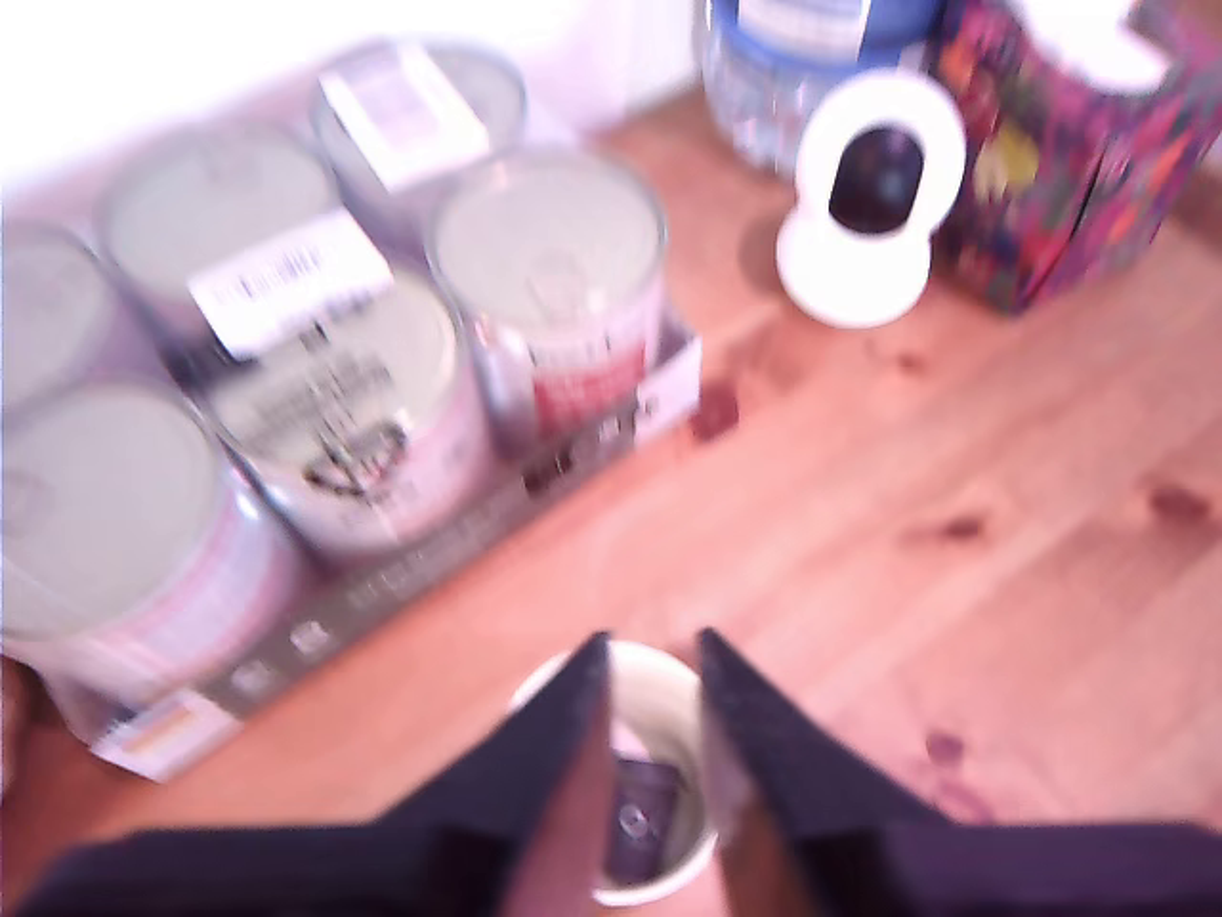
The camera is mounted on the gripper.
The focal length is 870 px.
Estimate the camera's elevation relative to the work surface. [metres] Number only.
0.381
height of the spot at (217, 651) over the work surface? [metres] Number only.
0.062
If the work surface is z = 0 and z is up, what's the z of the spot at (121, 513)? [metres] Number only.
0.120
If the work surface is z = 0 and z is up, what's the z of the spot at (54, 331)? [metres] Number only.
0.122
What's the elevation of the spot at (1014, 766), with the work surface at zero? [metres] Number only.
0.000
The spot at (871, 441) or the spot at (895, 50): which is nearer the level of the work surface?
spot at (871, 441)
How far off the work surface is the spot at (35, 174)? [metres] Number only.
0.111
